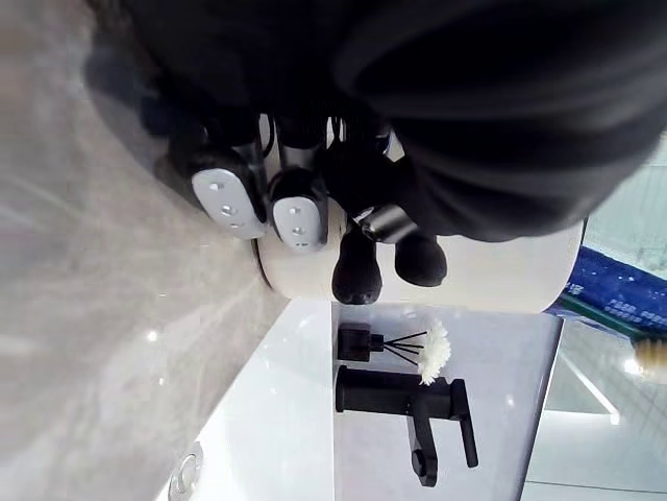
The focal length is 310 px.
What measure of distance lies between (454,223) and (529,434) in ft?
1.75

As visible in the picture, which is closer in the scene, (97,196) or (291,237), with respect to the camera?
(97,196)

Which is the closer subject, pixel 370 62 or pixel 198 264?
pixel 370 62

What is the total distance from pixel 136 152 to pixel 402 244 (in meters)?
0.07

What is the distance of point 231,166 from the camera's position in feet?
0.27

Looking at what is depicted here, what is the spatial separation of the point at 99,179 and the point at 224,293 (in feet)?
0.20

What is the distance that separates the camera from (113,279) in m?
0.07

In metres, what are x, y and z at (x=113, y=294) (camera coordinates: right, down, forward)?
(-0.049, 0.007, 0.067)

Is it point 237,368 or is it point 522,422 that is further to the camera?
point 522,422

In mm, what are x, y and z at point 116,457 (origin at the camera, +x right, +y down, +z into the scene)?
(-51, 44, 69)

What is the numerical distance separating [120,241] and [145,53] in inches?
1.70

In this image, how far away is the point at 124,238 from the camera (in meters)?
0.07

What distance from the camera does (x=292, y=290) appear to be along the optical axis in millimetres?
156

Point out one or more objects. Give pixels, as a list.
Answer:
- black faucet (406, 402)

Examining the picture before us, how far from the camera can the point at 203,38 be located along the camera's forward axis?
0.180ft

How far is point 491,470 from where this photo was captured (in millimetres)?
481

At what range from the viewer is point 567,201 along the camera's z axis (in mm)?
51

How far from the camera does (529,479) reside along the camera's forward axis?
485 millimetres
